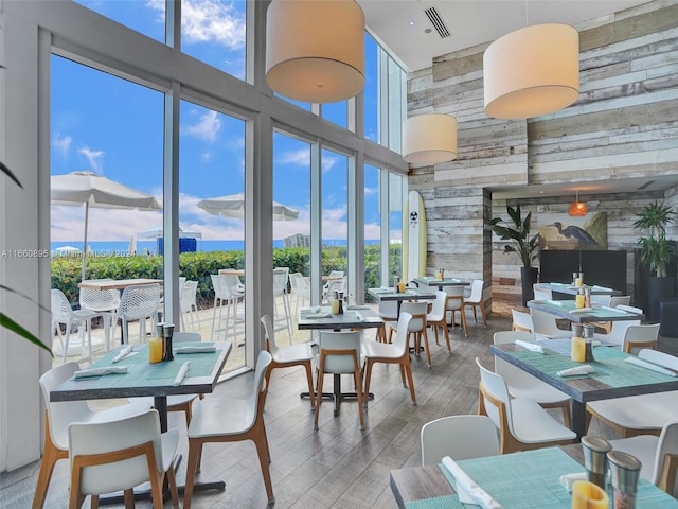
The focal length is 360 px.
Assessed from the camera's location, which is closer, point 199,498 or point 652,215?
point 199,498

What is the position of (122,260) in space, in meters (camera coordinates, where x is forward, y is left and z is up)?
(3.32, 2.01, -0.05)

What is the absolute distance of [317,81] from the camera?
2.58 m

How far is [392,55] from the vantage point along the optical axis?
302 inches

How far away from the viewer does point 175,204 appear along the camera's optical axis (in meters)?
3.53

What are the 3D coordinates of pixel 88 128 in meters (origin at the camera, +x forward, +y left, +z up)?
(3.07, 2.15, 1.08)

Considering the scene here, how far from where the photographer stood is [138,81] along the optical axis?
332 centimetres

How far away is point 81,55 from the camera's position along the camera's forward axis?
114 inches

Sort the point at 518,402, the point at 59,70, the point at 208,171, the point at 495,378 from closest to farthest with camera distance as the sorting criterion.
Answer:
the point at 495,378, the point at 518,402, the point at 59,70, the point at 208,171

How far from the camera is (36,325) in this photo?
2586 mm

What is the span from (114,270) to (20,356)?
3.24ft

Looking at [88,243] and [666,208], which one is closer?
[88,243]

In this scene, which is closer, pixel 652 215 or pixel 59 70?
pixel 59 70

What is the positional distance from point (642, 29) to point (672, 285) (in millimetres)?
4335

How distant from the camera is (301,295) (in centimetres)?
541

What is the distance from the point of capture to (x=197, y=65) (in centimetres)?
370

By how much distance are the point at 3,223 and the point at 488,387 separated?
10.8ft

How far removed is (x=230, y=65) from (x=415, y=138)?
8.09 feet

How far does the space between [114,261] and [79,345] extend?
0.88 m

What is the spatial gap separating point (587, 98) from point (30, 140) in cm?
776

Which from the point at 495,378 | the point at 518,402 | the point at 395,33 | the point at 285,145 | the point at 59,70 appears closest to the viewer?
the point at 495,378

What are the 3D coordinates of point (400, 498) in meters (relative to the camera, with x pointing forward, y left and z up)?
(1.11, -0.19, -0.75)

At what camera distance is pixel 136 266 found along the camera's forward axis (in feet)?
11.2
